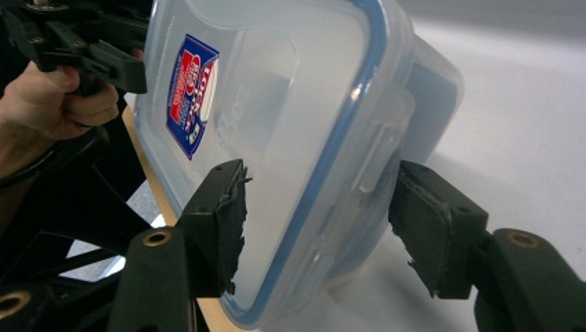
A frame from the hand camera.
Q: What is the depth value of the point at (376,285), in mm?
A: 146 mm.
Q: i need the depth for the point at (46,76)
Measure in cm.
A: 22.6 cm.
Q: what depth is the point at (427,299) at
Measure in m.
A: 0.132 m.
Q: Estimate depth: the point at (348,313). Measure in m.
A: 0.146 m.
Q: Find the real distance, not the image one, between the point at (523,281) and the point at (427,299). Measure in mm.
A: 90 mm.
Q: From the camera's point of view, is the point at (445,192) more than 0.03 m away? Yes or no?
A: Yes.
